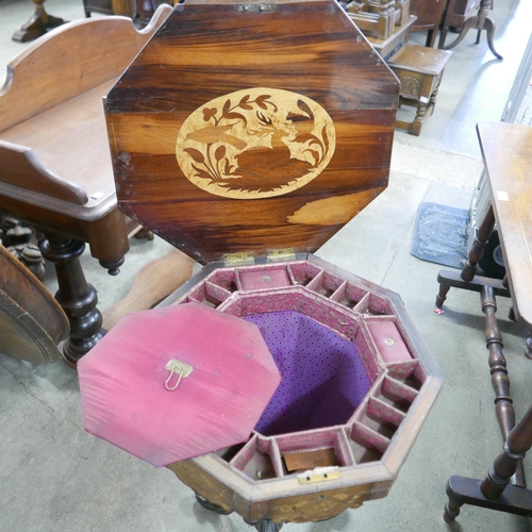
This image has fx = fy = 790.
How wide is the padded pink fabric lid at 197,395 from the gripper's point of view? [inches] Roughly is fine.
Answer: roughly 10 inches
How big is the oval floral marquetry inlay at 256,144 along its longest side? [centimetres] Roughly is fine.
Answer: roughly 23 centimetres
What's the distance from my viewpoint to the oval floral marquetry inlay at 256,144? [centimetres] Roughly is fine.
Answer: roughly 114 centimetres
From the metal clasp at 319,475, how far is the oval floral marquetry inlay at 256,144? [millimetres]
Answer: roughly 472 millimetres
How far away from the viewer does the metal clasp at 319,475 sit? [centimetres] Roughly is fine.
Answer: roughly 97 centimetres
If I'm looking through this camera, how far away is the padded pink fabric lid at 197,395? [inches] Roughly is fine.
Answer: roughly 41 inches
